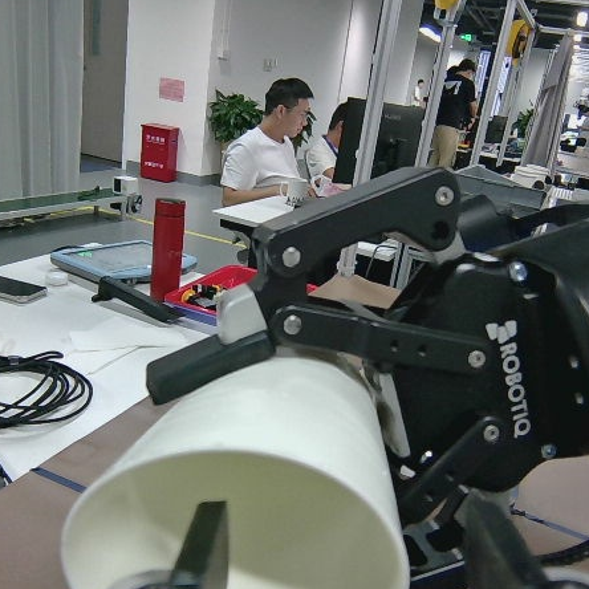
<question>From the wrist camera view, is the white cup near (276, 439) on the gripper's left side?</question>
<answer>Yep</answer>
